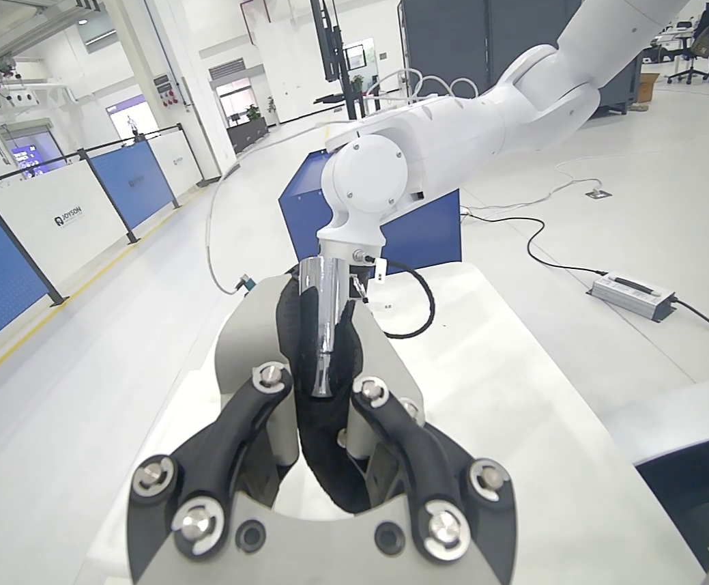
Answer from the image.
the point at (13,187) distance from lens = 2.499 m.
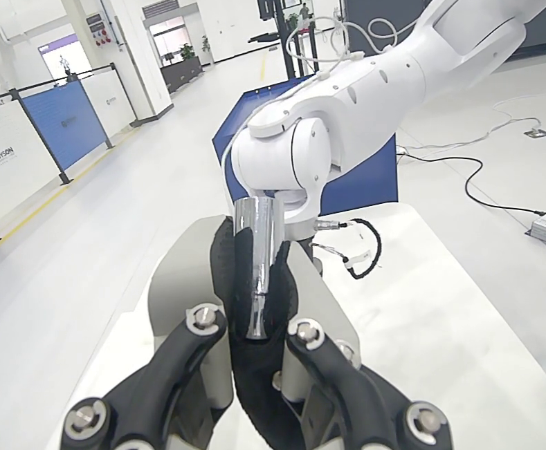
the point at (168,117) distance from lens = 6.136 m.
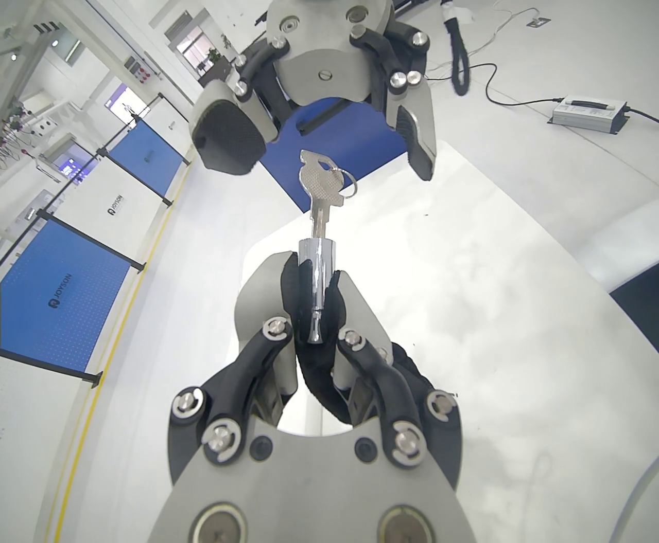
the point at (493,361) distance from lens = 0.291 m.
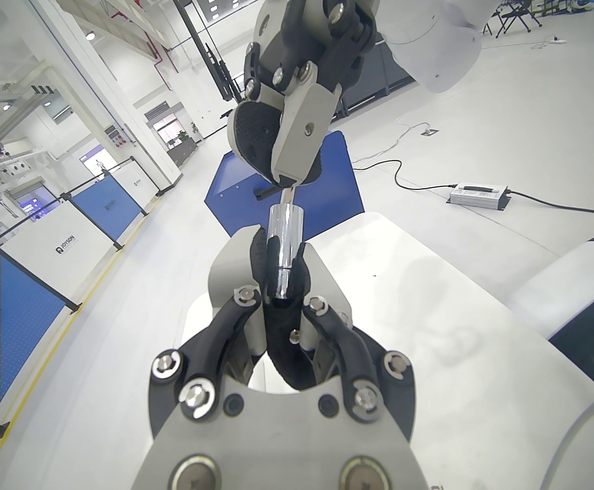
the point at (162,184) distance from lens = 5.897 m.
